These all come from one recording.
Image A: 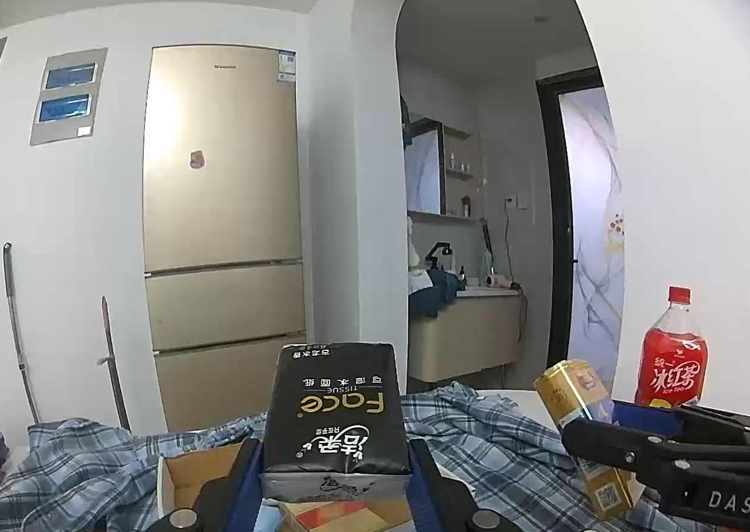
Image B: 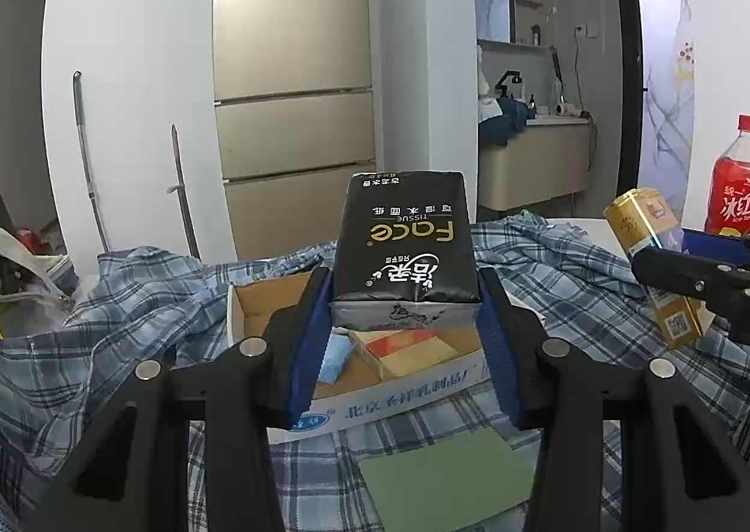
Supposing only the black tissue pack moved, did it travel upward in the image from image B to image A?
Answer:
No
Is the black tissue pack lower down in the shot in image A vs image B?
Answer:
Yes
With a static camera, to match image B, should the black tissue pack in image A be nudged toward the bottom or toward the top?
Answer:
Toward the top
